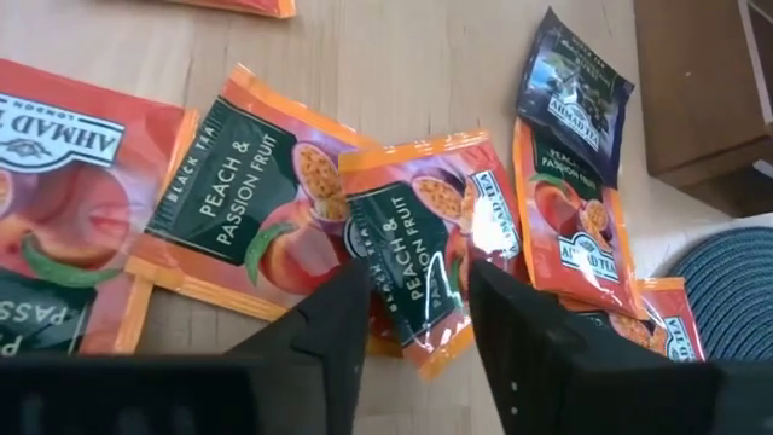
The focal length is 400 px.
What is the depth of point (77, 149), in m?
0.094
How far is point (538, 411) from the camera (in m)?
0.070
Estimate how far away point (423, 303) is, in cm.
11.1
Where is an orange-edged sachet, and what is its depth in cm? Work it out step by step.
Pixel: (430, 198)
Endpoints: (418, 142), (461, 350)
Size in the image = sqrt((461 - 418)**2 + (350 - 142)**2) = 212 px
Physical size ~ 6.7 cm
Distance = focal length * physical size / size in the image = 400 * 6.7 / 212 = 12.6 cm
